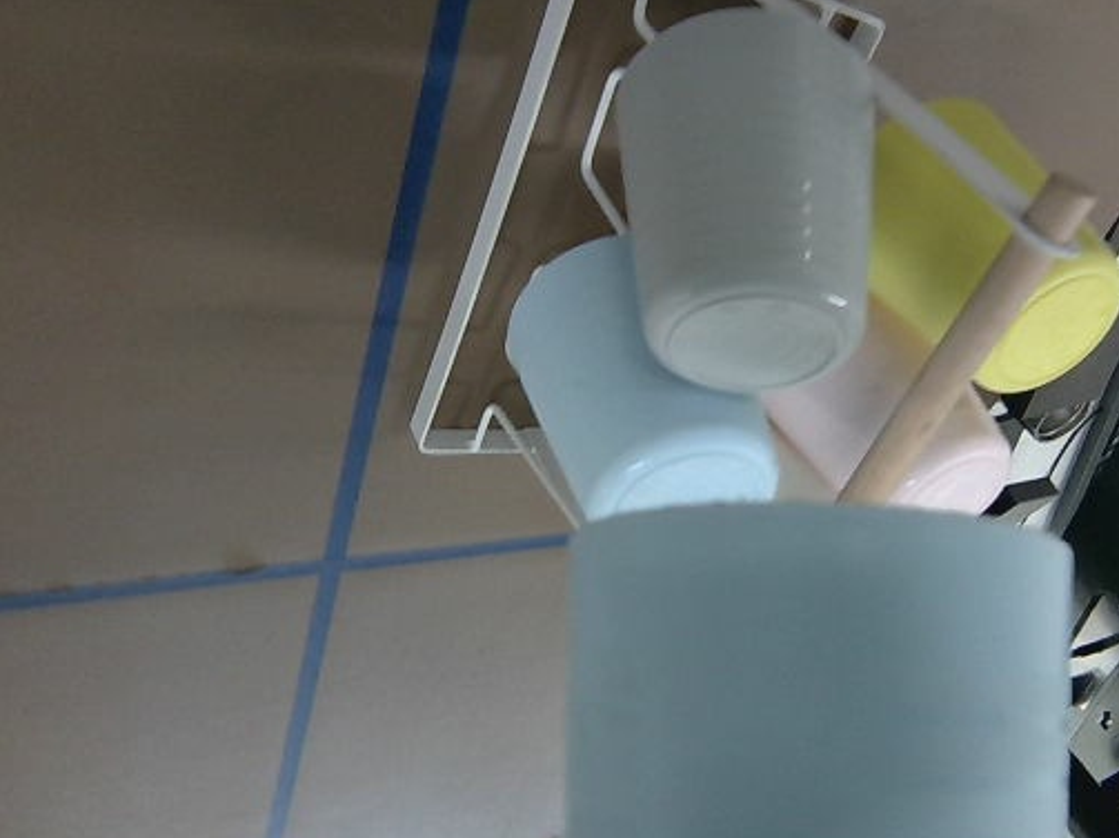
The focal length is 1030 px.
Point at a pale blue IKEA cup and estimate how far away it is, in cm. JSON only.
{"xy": [822, 732], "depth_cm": 10.2}
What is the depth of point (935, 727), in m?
0.10
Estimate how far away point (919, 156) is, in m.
0.33
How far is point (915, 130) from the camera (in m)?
0.29
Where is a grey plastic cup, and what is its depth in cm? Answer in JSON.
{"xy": [739, 174], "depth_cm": 26.1}
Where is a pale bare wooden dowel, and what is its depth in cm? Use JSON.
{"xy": [953, 363], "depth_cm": 28.4}
